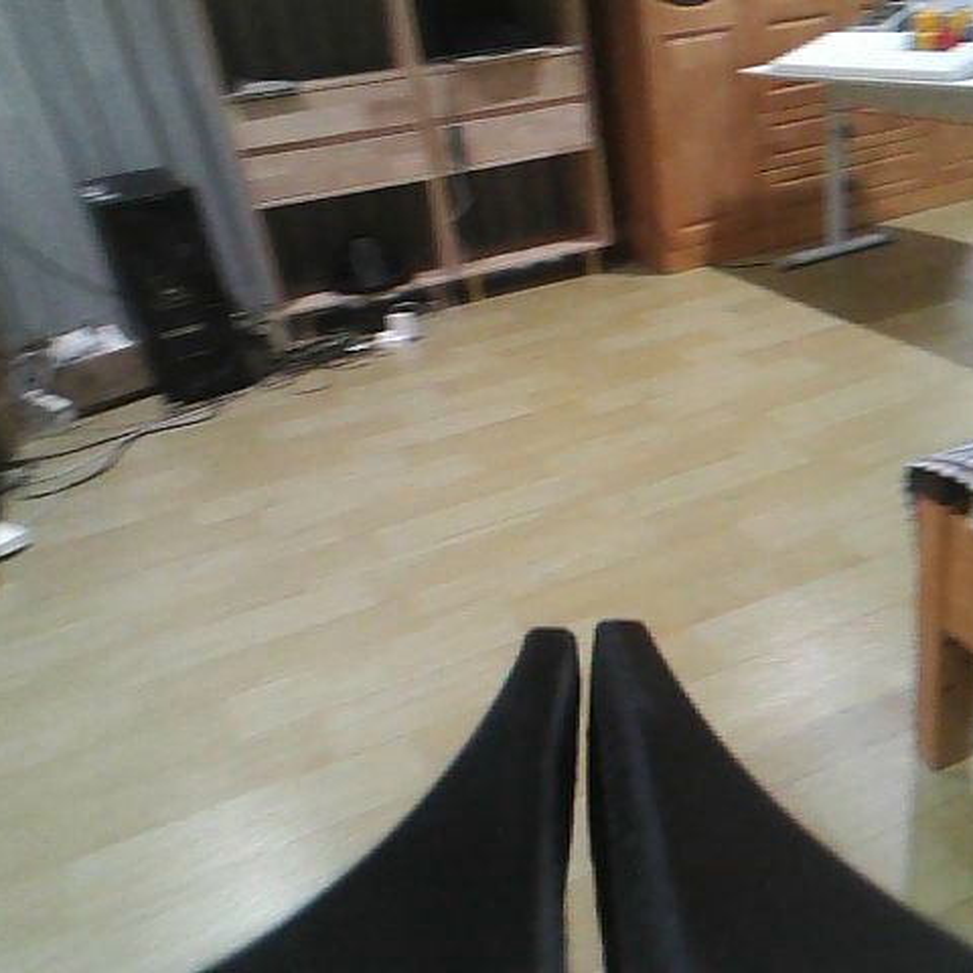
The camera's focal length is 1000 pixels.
<question>Along its longest axis, how long is the black computer tower?
[a] 68 cm
[b] 32 cm
[c] 144 cm</question>
<answer>[a]</answer>
<question>I'm about to grab the black computer tower. How wide is it?
[a] 14 cm
[b] 26 cm</question>
<answer>[b]</answer>
